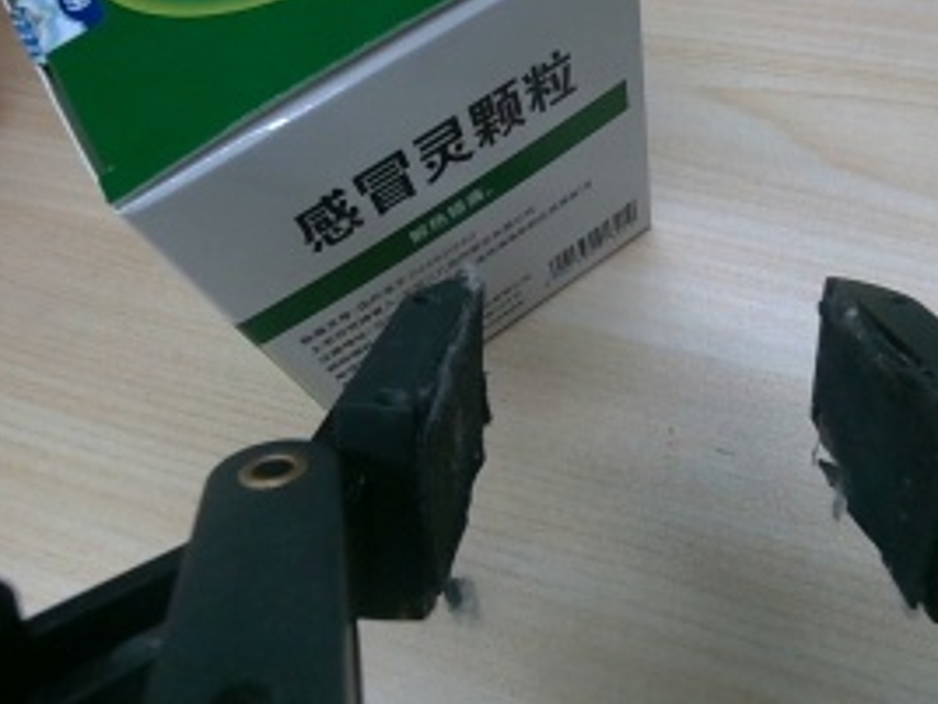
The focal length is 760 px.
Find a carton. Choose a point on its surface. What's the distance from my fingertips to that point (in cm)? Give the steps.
Where the fingertips would meet: at (642, 341), depth ≈ 11.2 cm
Carton: at (351, 92), depth ≈ 9.3 cm
Forward = object depth − fingertip depth = 9.3 − 11.2 = -1.9 cm
Right of the fingertips ≈ -3.7 cm
Down from the fingertips ≈ -3.2 cm
Distance = √(forward² + right² + down²) = √((-1.9)² + (-3.7)² + (-3.2)²) = 5.2 cm
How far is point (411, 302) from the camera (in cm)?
9.6
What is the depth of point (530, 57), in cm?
10.8
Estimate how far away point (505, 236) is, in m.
0.13
